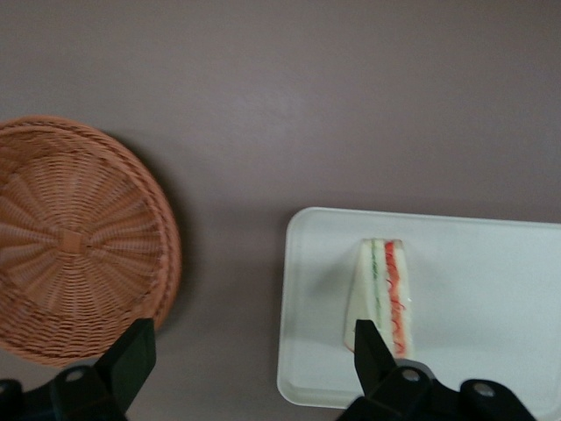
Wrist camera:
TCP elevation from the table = 26.1 cm
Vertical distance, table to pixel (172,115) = 0.0 cm
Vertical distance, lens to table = 41.4 cm
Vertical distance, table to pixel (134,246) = 1.6 cm
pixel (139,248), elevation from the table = 1.6 cm
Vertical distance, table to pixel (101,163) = 1.6 cm
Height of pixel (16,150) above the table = 3.3 cm
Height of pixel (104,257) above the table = 1.6 cm
